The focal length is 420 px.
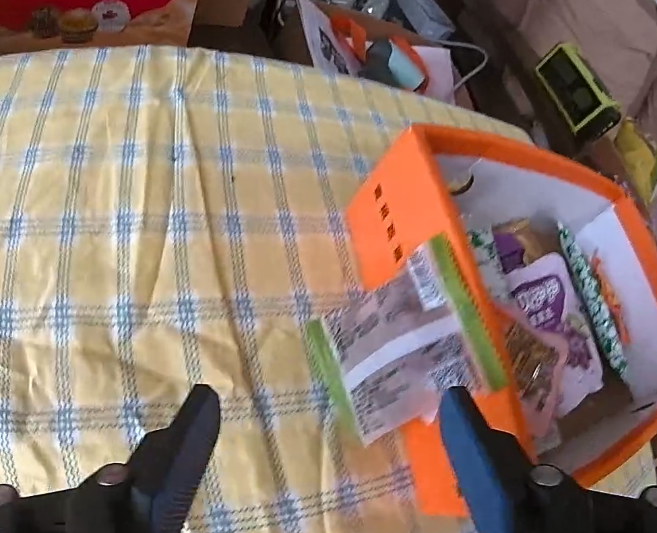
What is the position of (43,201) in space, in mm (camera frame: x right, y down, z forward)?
(-144, -35, 173)

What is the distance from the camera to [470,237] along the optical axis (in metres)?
0.240

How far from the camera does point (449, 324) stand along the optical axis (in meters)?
0.148

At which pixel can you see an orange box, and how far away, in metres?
[385, 215], 0.203 metres

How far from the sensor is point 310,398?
0.183m

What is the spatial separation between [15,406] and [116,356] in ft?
0.170

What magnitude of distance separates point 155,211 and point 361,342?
0.392 feet

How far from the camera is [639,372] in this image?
27.0cm

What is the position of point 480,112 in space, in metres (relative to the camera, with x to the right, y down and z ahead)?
(0.283, -0.292, 0.709)

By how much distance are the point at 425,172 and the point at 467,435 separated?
0.118 m

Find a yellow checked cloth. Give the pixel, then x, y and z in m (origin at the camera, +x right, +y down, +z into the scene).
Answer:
[63, 255], at (-0.124, -0.007, 0.167)

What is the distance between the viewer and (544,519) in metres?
0.057

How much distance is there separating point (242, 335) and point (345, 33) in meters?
0.618

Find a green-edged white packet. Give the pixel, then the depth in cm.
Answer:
(397,351), 15.4 cm

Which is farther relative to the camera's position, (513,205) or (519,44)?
(519,44)

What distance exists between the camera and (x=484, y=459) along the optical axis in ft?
0.251

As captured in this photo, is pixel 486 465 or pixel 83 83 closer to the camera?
pixel 486 465

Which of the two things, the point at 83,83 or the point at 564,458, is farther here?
the point at 83,83

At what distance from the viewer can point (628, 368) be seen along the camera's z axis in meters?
0.280

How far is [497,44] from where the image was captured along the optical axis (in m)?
0.669
